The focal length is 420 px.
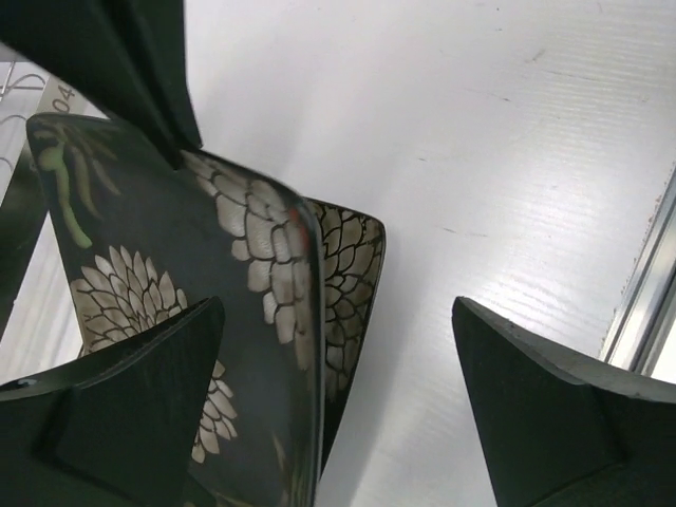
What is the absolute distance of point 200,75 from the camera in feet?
1.104

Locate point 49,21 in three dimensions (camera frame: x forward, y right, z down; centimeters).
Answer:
(8.7, -6.2, -5.1)

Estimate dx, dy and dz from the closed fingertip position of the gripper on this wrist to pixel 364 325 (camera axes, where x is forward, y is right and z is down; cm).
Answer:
(7.5, 1.5, 1.8)

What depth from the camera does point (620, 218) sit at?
0.202 metres

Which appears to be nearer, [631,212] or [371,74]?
[631,212]

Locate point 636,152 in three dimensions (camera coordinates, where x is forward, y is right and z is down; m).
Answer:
(0.205, 0.148, -0.054)

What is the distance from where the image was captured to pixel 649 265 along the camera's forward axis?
0.194 metres

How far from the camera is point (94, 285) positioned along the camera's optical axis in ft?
0.831

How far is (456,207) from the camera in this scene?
0.234 metres

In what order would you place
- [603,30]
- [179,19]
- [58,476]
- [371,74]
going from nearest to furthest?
[58,476], [179,19], [603,30], [371,74]

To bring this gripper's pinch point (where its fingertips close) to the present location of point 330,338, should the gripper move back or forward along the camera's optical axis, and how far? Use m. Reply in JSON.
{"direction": "forward", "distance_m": 0.076}

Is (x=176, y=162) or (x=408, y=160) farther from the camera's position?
(x=408, y=160)

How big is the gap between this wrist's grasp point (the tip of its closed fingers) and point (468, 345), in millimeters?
47

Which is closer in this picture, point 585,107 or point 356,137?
point 585,107

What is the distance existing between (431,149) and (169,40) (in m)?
0.166

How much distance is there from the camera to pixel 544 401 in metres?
0.082

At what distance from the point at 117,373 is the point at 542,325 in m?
0.191

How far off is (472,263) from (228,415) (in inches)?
6.04

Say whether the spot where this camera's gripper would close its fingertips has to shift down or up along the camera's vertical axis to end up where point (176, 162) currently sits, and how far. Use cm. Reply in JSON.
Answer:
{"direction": "up", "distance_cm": 5.2}

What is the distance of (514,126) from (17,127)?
0.398m

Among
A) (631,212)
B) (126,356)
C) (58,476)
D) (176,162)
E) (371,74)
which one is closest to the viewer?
(58,476)

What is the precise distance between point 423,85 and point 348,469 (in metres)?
0.231

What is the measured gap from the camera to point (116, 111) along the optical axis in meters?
0.115

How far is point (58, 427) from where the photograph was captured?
0.063 m

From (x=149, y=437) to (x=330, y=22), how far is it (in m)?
0.295

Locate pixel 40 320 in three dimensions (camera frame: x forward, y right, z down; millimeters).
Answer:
(349, -255, 51)

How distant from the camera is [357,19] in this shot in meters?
0.287
